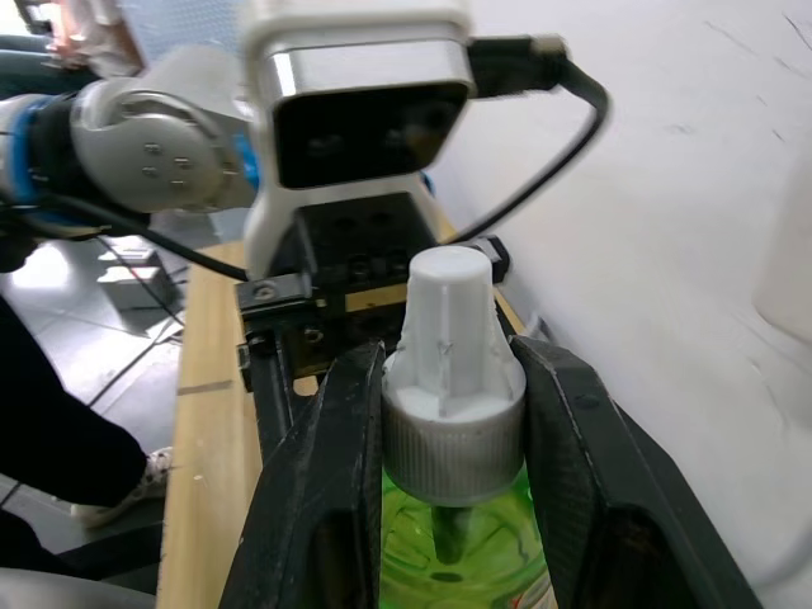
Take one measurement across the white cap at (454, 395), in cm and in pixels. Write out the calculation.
Real size ≈ 4.4 cm
Edge pixels: (454, 245), (454, 505)
Apparent size = 505 - 245 = 260 px
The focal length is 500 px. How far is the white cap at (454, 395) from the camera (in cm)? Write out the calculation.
Distance from the camera = focal length · real size / apparent size = 500 · 4.4 / 260 = 8.5 cm
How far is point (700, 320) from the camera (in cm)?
26.3
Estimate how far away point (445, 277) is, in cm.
7.8
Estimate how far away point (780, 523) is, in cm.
25.0
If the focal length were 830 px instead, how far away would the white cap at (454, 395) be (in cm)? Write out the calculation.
Distance from the camera = focal length · real size / apparent size = 830 · 4.4 / 260 = 14.0 cm
